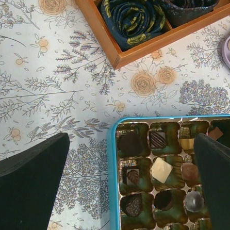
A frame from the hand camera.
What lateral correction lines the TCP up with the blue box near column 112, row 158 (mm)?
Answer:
24 to the left
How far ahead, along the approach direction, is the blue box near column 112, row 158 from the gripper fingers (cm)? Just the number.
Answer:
4.3
